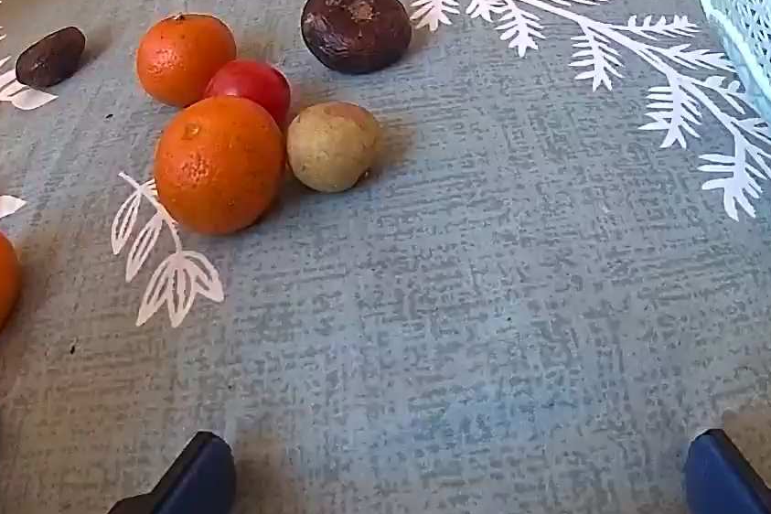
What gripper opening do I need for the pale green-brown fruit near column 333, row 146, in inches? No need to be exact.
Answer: Roughly 1in.
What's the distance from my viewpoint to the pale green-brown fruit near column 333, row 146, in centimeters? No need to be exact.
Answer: It's about 14cm away.
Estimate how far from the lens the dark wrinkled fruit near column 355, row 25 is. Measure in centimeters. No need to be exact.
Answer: Approximately 18cm.
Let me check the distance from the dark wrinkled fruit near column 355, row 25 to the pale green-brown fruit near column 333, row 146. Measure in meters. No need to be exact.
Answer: Close to 0.07m.
